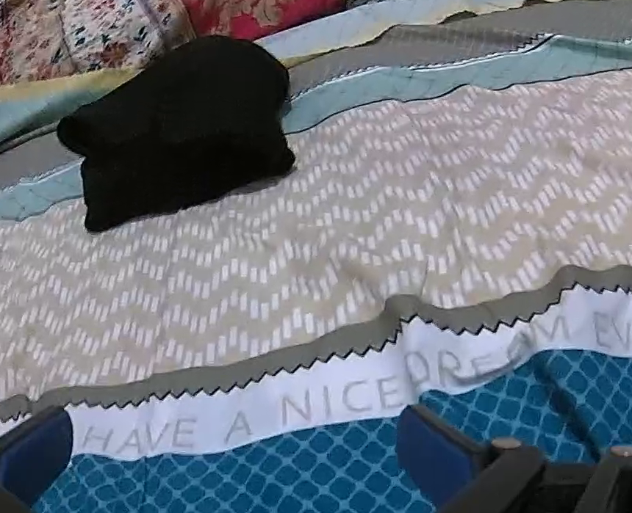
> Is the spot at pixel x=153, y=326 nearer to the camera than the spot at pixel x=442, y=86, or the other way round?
The spot at pixel x=153, y=326.
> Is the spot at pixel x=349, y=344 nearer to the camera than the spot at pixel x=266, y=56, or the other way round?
The spot at pixel x=349, y=344.
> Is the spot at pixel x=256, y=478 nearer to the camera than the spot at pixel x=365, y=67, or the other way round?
The spot at pixel x=256, y=478.
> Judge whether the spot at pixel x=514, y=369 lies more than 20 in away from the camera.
No.
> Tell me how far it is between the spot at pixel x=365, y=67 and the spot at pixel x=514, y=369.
About 16.7 in.
